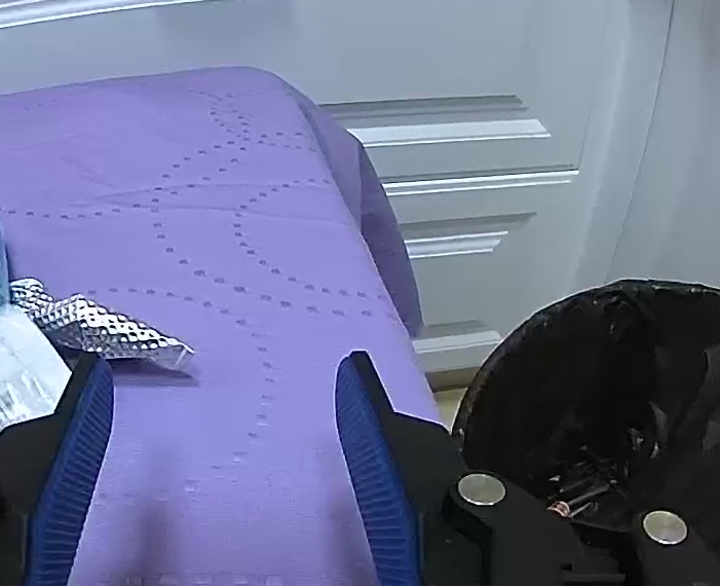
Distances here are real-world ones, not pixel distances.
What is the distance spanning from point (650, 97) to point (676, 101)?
44mm

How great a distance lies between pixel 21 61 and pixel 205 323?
43.9 centimetres

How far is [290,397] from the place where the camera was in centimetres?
19.6

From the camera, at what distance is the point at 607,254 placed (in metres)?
0.729

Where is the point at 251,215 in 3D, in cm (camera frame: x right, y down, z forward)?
(-4.7, -3.3, 26.8)

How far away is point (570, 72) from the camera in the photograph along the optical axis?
23.97 inches

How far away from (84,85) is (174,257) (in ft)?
0.668

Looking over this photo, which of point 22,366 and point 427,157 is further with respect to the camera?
point 427,157

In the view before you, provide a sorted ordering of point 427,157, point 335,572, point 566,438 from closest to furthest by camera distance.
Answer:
point 335,572 < point 566,438 < point 427,157

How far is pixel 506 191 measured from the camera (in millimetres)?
696

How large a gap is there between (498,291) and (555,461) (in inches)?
16.42

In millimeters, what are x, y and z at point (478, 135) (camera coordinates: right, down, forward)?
(127, -160, 641)

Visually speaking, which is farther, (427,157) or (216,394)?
(427,157)

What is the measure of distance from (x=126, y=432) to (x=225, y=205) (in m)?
0.125

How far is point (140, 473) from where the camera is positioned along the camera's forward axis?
0.170 metres

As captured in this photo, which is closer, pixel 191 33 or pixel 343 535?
pixel 343 535

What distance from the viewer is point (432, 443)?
3.84 inches

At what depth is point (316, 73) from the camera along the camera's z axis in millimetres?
562

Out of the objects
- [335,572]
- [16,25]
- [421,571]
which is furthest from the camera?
[16,25]

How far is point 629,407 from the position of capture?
0.389 metres

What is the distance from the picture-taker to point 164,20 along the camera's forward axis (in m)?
0.499

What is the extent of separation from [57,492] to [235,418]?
109mm

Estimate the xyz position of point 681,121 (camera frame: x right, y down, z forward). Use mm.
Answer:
(317, -149, 540)
